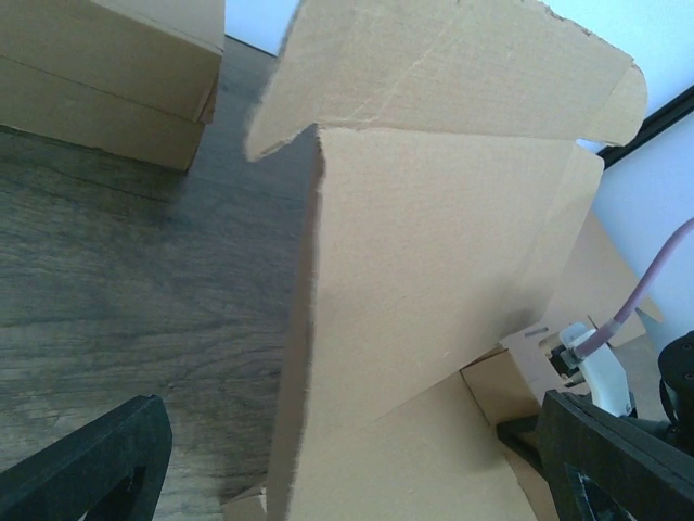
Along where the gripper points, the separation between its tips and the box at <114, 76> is 23.0 cm.
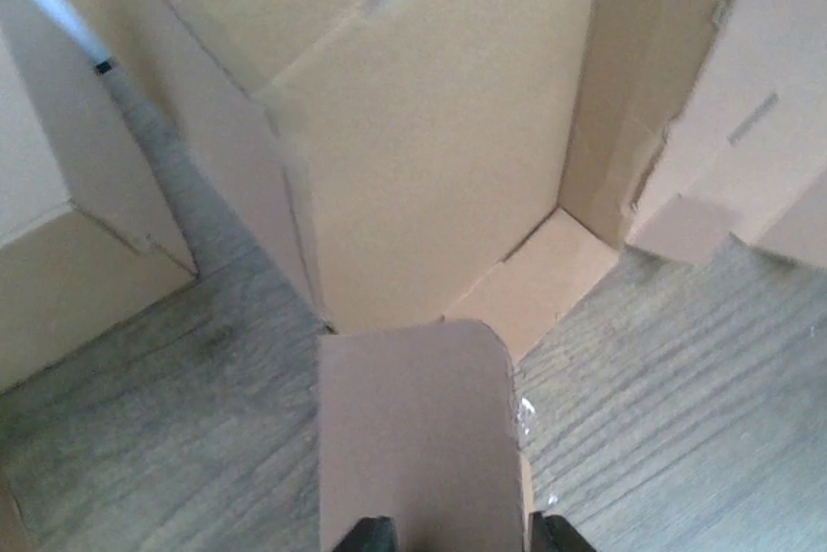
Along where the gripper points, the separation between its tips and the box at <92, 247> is 25.2 cm.
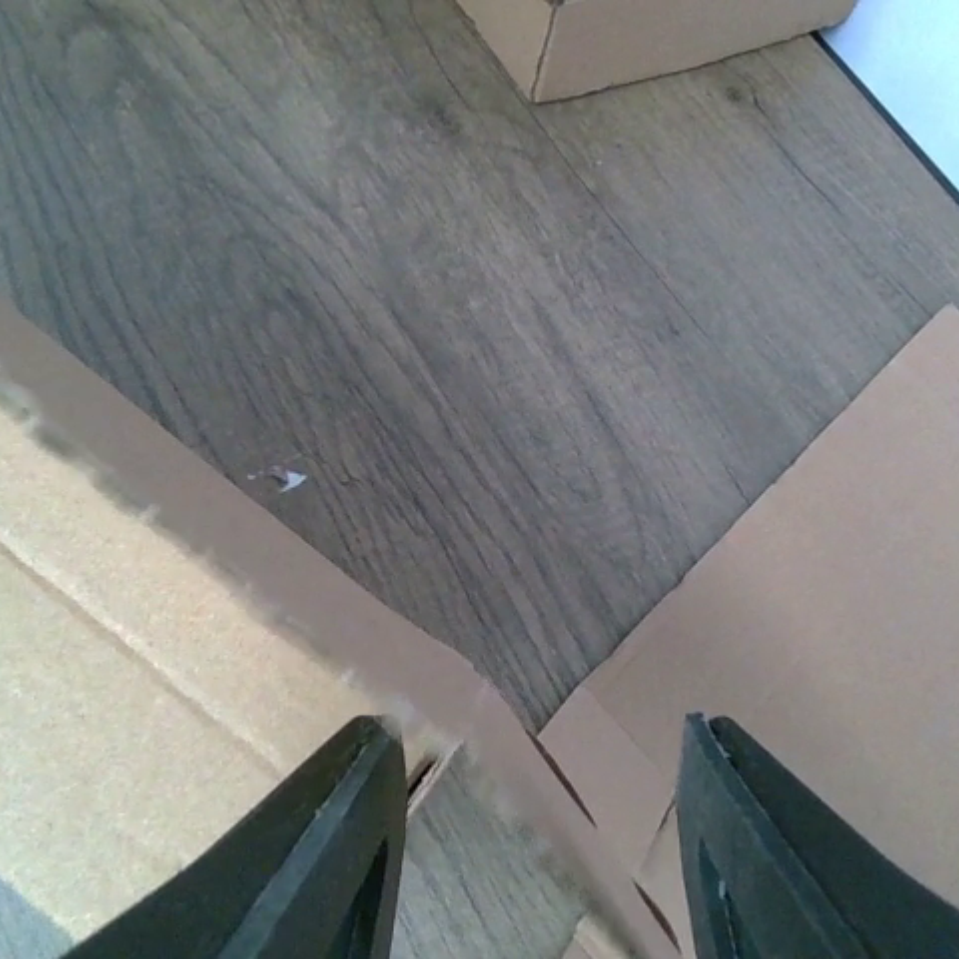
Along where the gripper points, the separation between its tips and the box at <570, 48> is 40.7 cm.
